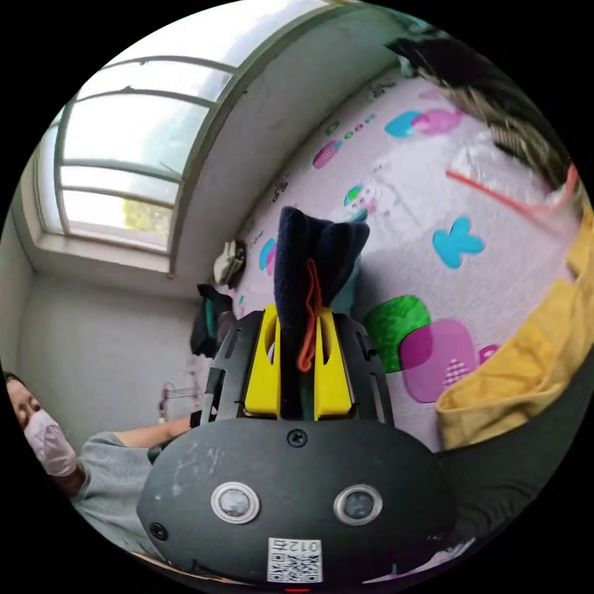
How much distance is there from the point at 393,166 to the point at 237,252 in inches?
35.78

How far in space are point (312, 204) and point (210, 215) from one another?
869mm

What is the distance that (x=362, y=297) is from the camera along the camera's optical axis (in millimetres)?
371

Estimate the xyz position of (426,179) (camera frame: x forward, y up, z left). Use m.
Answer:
(0.261, 0.274, -0.281)

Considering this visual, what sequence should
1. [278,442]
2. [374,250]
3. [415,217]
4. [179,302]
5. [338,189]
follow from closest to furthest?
[278,442], [415,217], [374,250], [338,189], [179,302]

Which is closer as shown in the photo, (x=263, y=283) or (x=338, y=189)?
(x=338, y=189)

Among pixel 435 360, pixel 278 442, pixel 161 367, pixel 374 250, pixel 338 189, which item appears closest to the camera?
pixel 278 442

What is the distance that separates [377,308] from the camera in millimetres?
339

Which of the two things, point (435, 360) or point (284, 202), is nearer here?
point (435, 360)

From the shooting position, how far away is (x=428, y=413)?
0.216 metres

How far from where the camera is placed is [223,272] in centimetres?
96.2

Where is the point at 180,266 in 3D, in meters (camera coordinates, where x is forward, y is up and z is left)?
(1.443, 0.360, 1.159)

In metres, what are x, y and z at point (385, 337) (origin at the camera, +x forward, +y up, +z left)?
(0.316, -0.068, -0.172)

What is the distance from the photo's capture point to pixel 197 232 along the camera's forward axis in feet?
3.784

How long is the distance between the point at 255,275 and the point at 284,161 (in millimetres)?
702

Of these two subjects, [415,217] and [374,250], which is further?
[374,250]

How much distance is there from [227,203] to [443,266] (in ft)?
4.014

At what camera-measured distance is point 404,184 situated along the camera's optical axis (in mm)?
305

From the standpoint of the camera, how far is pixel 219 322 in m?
0.886

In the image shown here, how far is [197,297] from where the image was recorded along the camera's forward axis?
2037 millimetres

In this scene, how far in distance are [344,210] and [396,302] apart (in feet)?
1.005

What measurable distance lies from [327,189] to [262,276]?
464mm

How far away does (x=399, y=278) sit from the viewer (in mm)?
310
